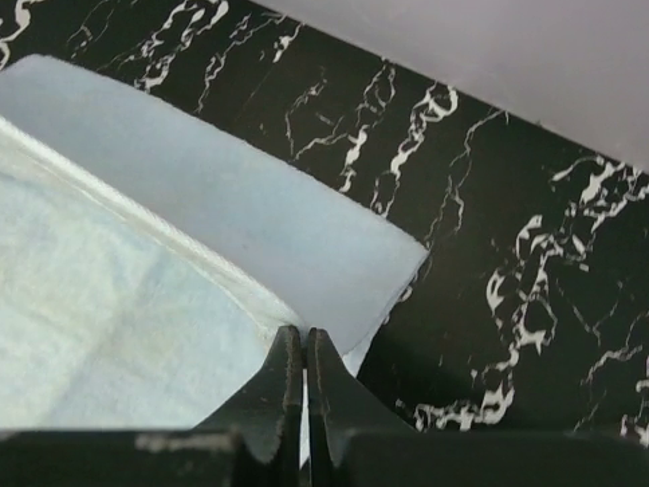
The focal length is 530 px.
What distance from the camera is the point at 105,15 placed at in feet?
1.454

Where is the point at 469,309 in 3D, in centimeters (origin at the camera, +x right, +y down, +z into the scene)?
(9.7, 4.4, 35.1)

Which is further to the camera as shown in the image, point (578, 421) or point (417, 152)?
point (417, 152)

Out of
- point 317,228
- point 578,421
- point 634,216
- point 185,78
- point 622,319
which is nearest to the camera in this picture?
point 317,228

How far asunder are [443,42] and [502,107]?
6.9 centimetres

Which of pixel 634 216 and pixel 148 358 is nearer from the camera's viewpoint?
pixel 148 358

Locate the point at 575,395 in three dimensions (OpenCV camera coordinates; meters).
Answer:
(0.160, 0.096, 0.330)

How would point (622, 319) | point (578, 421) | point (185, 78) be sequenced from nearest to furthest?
point (578, 421), point (622, 319), point (185, 78)

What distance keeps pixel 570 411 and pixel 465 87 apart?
243 mm

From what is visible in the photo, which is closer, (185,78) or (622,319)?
(622,319)

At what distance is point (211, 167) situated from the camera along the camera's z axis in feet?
0.902

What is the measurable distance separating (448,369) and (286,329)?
0.725ft

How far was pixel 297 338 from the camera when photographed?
0.441ft

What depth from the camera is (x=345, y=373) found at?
0.348 ft

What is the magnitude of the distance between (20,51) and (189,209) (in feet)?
0.928

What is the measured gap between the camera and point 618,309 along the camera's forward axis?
0.351 meters

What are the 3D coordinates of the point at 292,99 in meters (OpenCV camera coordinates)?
(-0.025, -0.110, 0.412)

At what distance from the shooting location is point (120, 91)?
0.970ft

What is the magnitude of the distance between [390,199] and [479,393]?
145 mm

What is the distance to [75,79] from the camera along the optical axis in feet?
0.975

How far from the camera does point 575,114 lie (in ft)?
1.236

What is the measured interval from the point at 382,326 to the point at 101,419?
0.191 metres

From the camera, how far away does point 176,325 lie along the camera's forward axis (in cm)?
34.7
